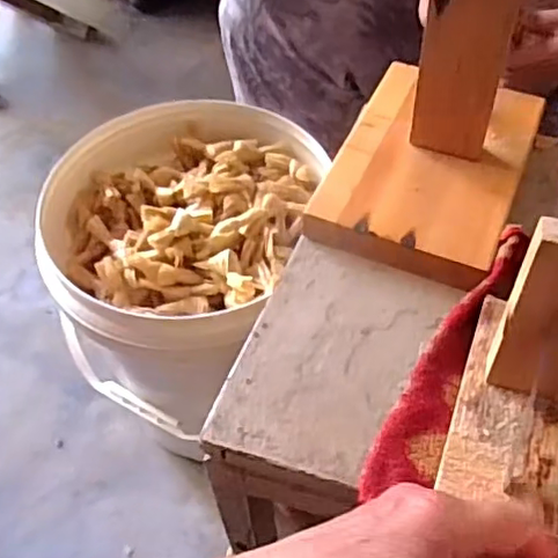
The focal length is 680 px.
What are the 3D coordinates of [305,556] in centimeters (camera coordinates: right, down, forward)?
(1.0, 10.1, 24.7)

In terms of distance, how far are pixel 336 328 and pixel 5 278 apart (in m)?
0.800

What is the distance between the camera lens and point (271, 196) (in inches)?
26.78

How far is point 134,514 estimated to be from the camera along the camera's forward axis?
0.856 meters

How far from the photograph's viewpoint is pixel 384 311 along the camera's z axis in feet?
1.530

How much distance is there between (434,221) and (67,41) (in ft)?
4.051

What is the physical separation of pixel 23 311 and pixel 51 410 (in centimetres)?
18.5

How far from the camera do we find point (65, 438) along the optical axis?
0.923 m

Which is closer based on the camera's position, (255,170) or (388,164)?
(388,164)

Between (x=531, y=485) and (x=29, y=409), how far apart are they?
76.2 cm

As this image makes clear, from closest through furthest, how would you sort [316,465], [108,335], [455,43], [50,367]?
1. [316,465]
2. [455,43]
3. [108,335]
4. [50,367]

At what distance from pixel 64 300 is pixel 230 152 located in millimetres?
238

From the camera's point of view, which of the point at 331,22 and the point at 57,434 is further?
the point at 57,434

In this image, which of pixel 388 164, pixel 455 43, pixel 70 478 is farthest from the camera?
pixel 70 478

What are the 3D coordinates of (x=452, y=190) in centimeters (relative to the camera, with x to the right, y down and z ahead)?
(13.0, -6.6, 49.7)

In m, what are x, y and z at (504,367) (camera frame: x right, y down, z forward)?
(0.131, 0.051, 0.381)

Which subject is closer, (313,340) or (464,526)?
(464,526)

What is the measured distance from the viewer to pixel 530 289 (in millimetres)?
337

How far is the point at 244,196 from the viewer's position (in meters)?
0.695

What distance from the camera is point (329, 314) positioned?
0.467 m

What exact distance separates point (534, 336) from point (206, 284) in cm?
36.7

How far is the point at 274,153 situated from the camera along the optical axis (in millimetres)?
757

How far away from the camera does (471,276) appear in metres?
0.455
